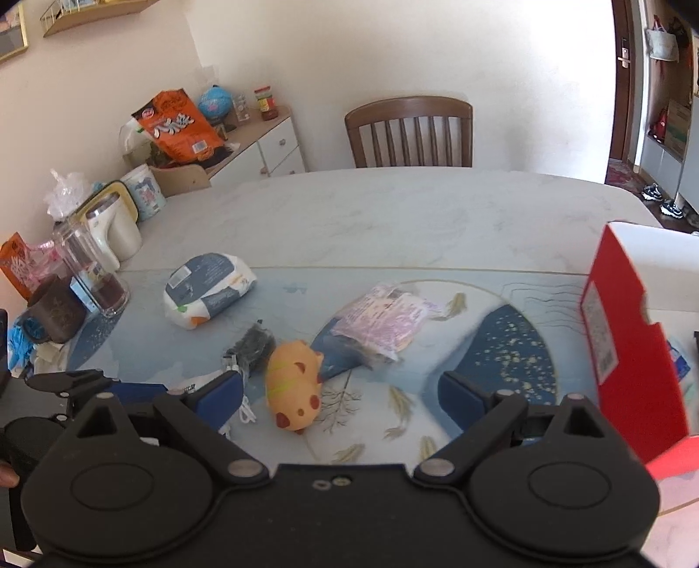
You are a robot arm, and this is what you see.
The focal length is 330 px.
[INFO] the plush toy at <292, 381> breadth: 47 millimetres
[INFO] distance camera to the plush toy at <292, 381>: 257 millimetres
